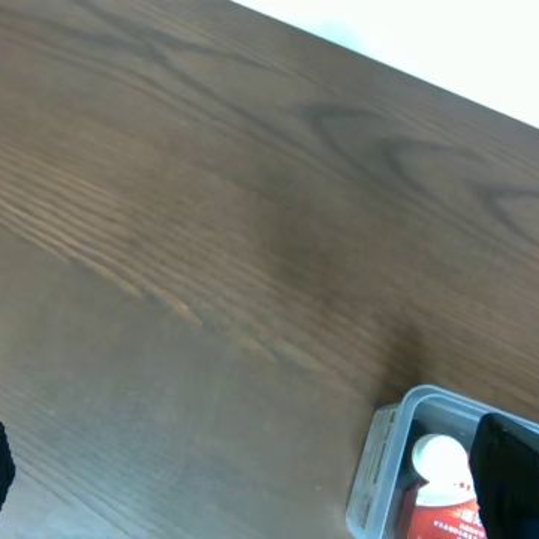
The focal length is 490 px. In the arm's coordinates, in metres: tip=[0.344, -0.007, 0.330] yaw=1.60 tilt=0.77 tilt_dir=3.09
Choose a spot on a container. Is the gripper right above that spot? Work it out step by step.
Container: pixel (433, 410)
Spot straight below the gripper: (197, 429)
Error right in the picture: about 0.168 m
Error up in the picture: about 0.013 m
Picture right, in the arm's axes = (cos(yaw), sin(yaw)) = (cos(1.60), sin(1.60)) = (-0.029, 1.000)
Picture up, in the arm's axes = (-sin(yaw), cos(yaw)) = (-1.000, -0.029)
Move = error right * picture right + error up * picture up = 0.168 * (-0.029, 1.000) + 0.013 * (-1.000, -0.029) = (-0.018, 0.168) m
Target = tip + move = (0.344, -0.007) + (-0.018, 0.168) = (0.326, 0.161) m
Length of the move = sqrt((-0.018)^2 + 0.168^2) = 0.169 m
Lined up (within 0.02 m)? 0.169 >= 0.02, so no
